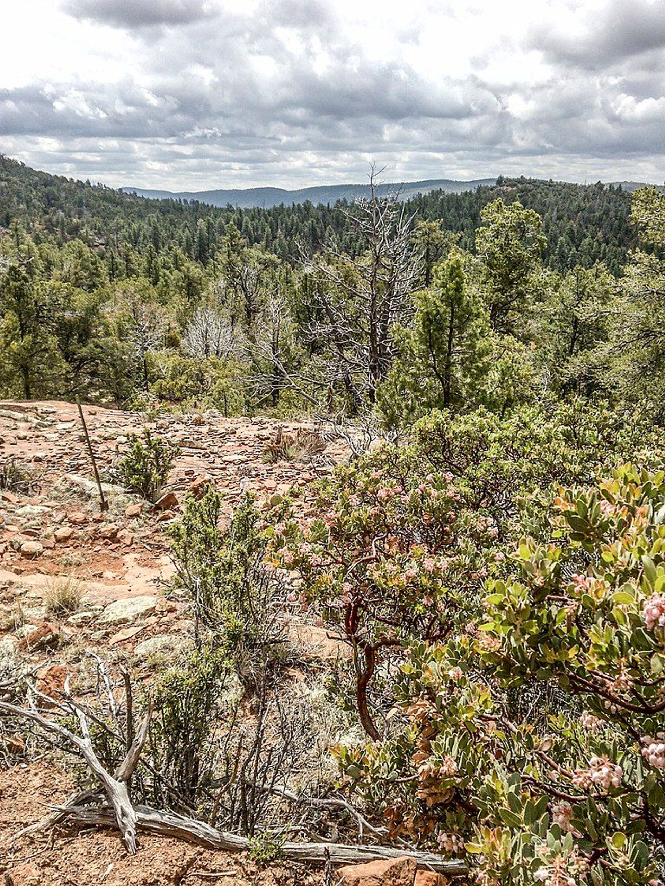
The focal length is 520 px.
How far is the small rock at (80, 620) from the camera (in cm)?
422.3
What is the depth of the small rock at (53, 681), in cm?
342.8
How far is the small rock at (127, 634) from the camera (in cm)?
409.0
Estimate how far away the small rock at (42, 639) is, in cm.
389.5
